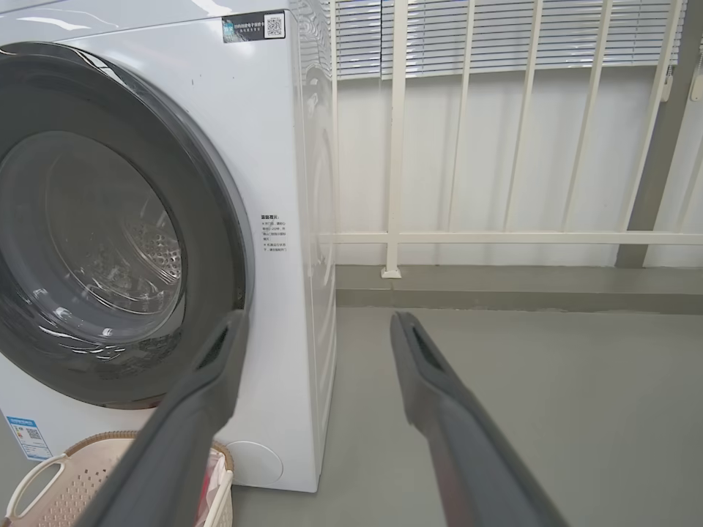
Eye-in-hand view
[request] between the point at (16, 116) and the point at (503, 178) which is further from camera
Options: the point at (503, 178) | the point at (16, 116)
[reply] the point at (503, 178)
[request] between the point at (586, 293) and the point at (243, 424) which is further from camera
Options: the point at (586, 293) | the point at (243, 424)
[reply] the point at (586, 293)
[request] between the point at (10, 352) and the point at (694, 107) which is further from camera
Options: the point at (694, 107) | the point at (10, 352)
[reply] the point at (694, 107)
